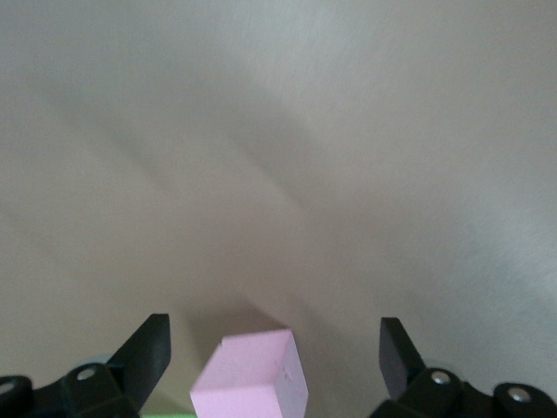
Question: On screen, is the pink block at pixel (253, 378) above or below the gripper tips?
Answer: Below.

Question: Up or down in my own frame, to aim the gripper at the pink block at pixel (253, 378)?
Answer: Down.

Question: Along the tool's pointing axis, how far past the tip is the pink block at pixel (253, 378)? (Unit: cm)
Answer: 6.9 cm.

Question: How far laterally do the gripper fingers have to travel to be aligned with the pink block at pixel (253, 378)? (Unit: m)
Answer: Left 0.020 m.

